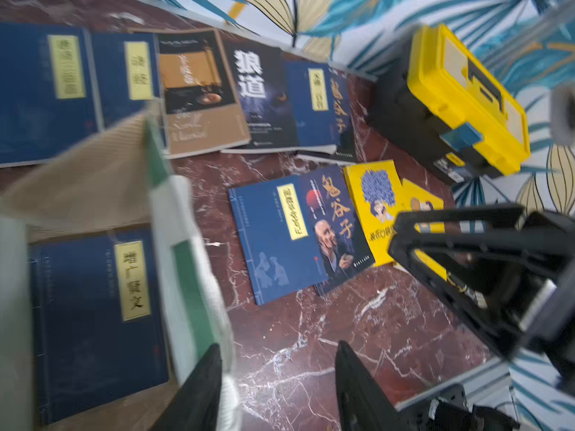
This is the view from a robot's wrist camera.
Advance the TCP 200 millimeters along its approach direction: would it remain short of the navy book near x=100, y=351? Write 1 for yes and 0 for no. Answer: 0
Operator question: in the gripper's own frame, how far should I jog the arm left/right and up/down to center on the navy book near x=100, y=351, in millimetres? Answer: 212 millimeters left, then 178 millimeters down
